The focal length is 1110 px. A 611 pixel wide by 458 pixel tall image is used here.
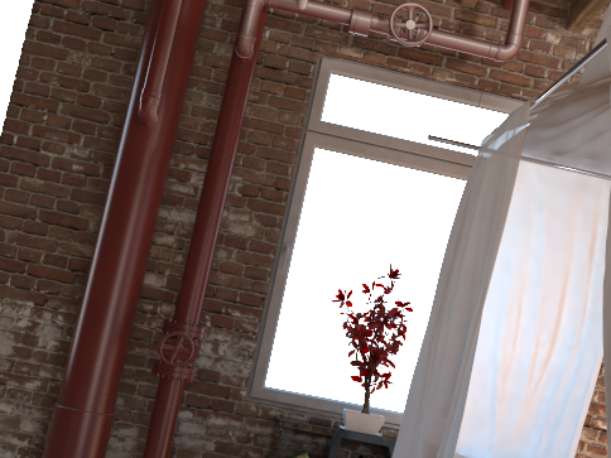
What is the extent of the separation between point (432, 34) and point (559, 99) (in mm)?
1644

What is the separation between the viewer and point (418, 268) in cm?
570

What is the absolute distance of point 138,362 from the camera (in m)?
5.49

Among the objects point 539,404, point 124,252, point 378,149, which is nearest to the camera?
point 539,404

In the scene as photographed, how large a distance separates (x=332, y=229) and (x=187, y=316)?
0.90m

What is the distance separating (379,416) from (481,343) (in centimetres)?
109

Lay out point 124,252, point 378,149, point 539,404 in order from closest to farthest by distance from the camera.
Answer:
point 539,404 < point 124,252 < point 378,149

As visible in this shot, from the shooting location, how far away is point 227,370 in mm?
5510

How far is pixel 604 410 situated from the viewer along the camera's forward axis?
5577 mm

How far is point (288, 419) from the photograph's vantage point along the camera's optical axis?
5.28 metres

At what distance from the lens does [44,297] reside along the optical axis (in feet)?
18.1

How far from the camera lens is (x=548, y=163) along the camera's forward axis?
4352 millimetres

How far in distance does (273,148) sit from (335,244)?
577 millimetres

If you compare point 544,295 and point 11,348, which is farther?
point 11,348

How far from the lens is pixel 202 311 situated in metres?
5.54

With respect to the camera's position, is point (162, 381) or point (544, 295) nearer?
point (544, 295)

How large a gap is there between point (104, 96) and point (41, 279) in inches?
37.2

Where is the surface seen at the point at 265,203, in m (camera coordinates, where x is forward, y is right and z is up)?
(5.60, -0.19, 0.12)

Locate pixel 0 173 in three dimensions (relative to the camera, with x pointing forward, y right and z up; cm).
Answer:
(556, -146, 27)

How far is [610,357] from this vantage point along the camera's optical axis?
2394 mm

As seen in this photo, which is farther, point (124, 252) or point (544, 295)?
point (124, 252)

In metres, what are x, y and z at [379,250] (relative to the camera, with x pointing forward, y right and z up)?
(5.70, 0.38, -0.11)

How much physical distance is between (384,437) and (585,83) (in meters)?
2.33
